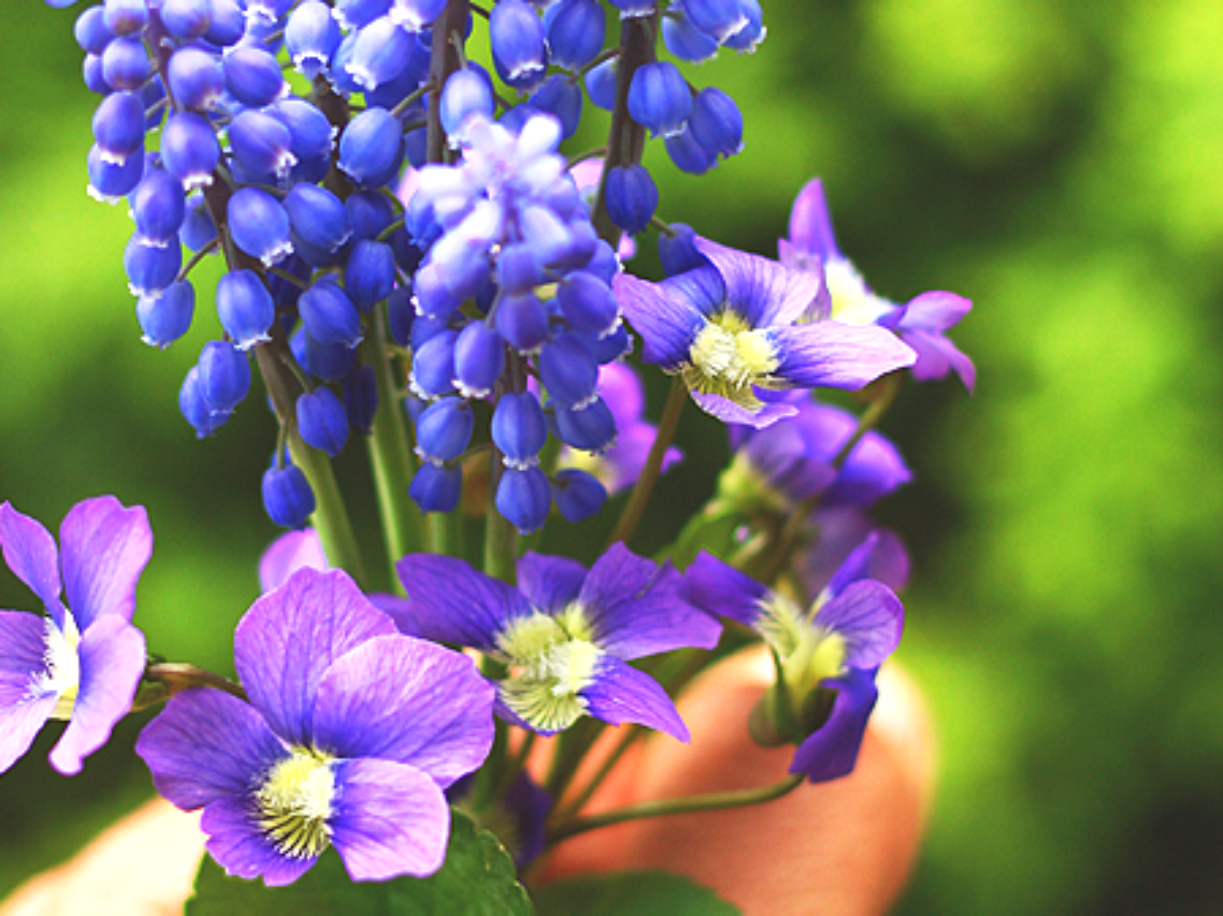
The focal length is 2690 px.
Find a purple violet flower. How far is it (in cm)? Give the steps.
Location: (324, 740)
Edge pixels: (158, 786), (490, 691)
Size in the image = sqrt((490 - 158)^2 + (786 - 691)^2) = 345 px
Actual size ≈ 2.9 cm
Depth = focal length * actual size / size in the image = 2690 * 2.9 / 345 = 22.6 cm
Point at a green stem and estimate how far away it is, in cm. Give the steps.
Location: (392, 460)
Edge pixels: (379, 322), (395, 580)
Size in the image = sqrt((395 - 379)^2 + (580 - 322)^2) = 258 px
Actual size ≈ 2.5 cm
Depth = focal length * actual size / size in the image = 2690 * 2.5 / 258 = 26.1 cm
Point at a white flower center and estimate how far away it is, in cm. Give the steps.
Location: (550, 667)
Edge pixels: (542, 729), (561, 607)
Size in the image = sqrt((561 - 542)^2 + (729 - 607)^2) = 123 px
Actual size ≈ 1.1 cm
Depth = focal length * actual size / size in the image = 2690 * 1.1 / 123 = 24.1 cm
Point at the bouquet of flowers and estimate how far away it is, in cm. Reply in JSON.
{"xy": [455, 471], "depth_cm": 24.6}
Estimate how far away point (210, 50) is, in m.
0.226
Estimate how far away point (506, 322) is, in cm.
21.7
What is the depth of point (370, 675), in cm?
22.7
